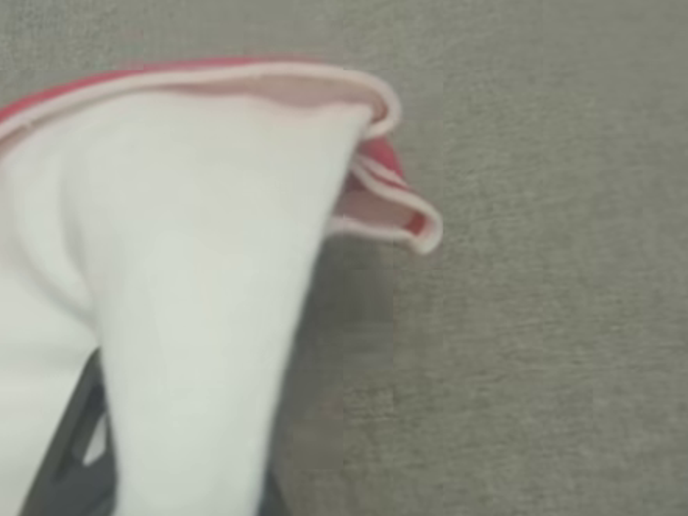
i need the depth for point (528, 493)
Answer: 13.7 cm.
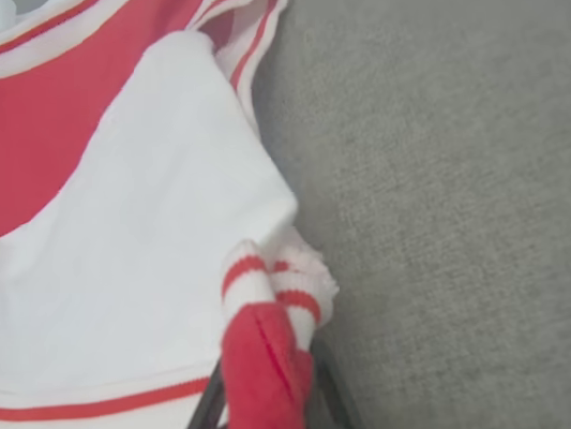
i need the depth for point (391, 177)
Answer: 12.6 cm.
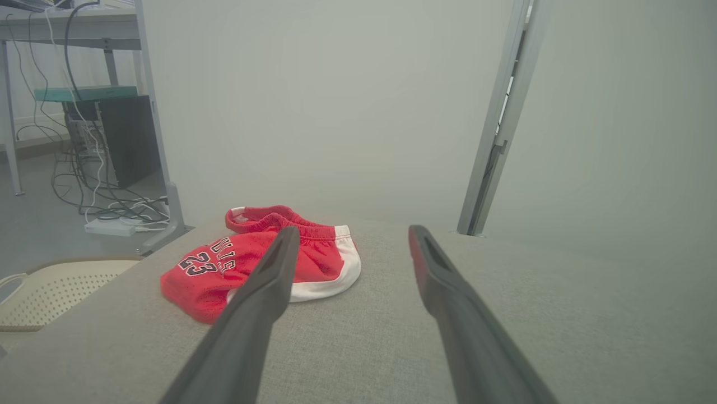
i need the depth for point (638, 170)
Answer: 61.0 cm.
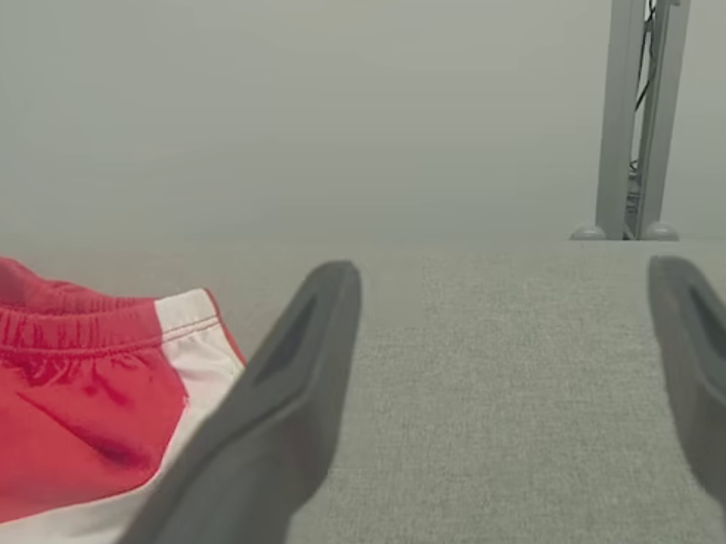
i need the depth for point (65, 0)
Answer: 70.4 cm.
